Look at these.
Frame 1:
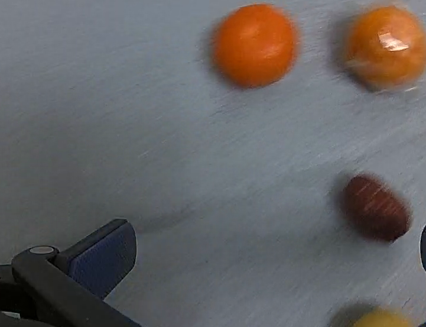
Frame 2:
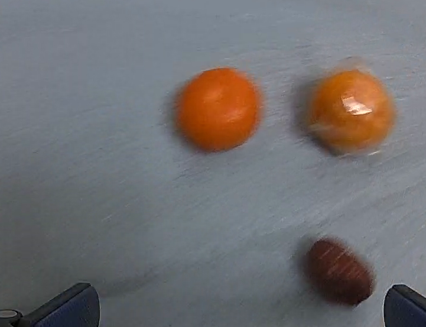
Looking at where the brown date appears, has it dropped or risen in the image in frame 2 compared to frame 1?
dropped
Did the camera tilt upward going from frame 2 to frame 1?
no
